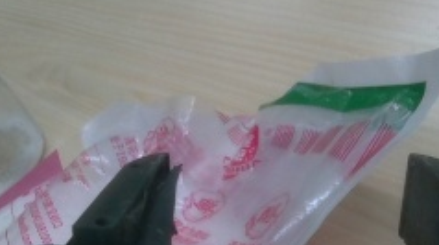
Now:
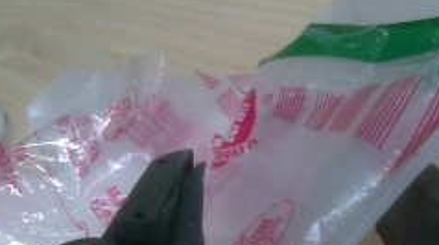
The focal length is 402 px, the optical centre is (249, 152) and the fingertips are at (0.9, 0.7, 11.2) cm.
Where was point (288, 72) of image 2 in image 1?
[282, 115]
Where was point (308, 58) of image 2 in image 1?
[297, 106]
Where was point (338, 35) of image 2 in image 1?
[318, 92]
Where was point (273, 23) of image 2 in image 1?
[268, 78]
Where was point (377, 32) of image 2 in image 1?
[344, 92]
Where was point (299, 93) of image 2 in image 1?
[290, 129]
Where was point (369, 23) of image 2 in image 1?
[339, 85]
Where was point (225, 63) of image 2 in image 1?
[231, 106]
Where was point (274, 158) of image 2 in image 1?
[273, 171]
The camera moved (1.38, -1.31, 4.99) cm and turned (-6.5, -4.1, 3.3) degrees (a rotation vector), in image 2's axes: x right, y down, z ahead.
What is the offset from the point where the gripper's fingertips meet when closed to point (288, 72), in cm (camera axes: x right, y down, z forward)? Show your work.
Match in image 1: (282, 115)
Lens distortion: small
Without the rotation = (282, 115) rotated by (6.5, 4.1, -3.3) degrees = (308, 65)
Shift in x = 308 − 288 = 20 px
Pixels from centre = 308 − 249 = 59 px
Depth = (focal length × move right − pixels from centre × move ahead) / shift = (402 × 1.38 − 59 × 4.99) / 20 = (554.76 − 294.41) / 20 = 260.35 / 20 = 13.0 cm
Right of the camera = (x − centre x) × depth / focal length = (288 − 249) × 13.0 / 402 = 1.3 cm
Down from the camera = (y − centre y) × depth / focal length = (72 − 152) × 13.0 / 402 = -2.6 cm
From the fingertips = (right, down, depth) − fingertips = (1.3, -2.6, 13.0) − (0.9, 0.7, 11.2) = (0.4, -3.3, 1.8) cm
Is that point where the fingertips would close? no
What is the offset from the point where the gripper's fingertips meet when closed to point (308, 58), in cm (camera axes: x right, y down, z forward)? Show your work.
Match in image 1: (297, 106)
Lens distortion: small, but there's too little parallax to triangulate reliably
Estimated depth ≈ 12.7 cm
Right of the camera = (x − centre x) × depth / focal length = (308 − 249) × 12.7 / 402 = 1.9 cm
Down from the camera = (y − centre y) × depth / focal length = (58 − 152) × 12.7 / 402 = -3.0 cm
From the fingertips = (right, down, depth) − fingertips = (1.9, -3.0, 12.7) − (0.9, 0.7, 11.2) = (1.0, -3.7, 1.5) cm
Is that point where the fingertips would close? no
